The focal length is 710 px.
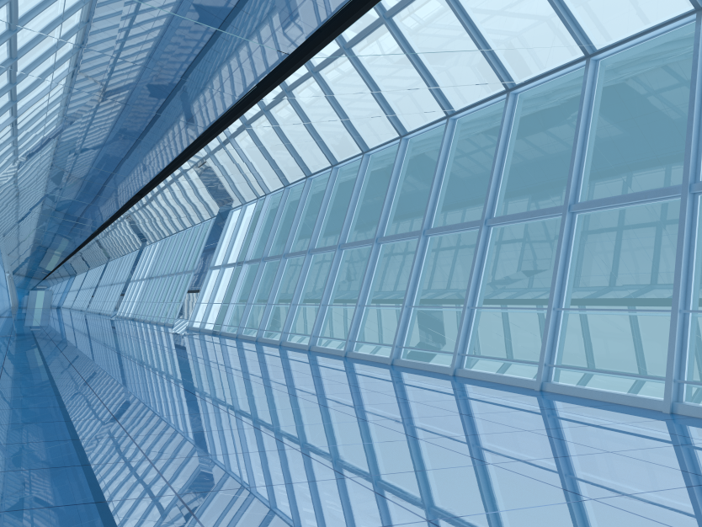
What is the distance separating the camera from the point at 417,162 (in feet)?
134

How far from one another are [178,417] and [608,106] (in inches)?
1921

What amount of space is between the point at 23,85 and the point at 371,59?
585 cm

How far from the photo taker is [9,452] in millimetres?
5472

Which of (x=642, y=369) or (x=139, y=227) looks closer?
(x=139, y=227)

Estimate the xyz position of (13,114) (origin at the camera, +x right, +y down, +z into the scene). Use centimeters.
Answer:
(-602, -260, 1262)

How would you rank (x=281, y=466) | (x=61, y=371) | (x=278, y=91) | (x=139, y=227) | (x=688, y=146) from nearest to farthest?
(x=281, y=466) < (x=688, y=146) < (x=278, y=91) < (x=61, y=371) < (x=139, y=227)

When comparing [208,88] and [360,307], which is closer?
[208,88]

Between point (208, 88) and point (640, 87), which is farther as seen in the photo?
point (640, 87)

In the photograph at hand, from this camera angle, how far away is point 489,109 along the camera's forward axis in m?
45.4

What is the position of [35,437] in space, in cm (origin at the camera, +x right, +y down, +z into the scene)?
(-240, 125, 605)

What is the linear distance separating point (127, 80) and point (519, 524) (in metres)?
7.72

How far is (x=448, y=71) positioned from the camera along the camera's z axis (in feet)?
31.0

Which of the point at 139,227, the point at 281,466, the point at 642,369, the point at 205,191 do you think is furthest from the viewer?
the point at 642,369

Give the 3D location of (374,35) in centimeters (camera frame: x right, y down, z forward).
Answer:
(24, -231, 708)

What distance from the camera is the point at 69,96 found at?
1078cm

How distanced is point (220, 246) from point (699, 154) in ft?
60.9

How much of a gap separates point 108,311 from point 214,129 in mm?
46413

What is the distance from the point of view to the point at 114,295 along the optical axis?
2179 inches

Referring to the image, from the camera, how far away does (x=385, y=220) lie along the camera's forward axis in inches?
602

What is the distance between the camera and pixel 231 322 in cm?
3993

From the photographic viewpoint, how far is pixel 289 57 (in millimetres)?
7943

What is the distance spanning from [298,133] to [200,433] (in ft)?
24.3
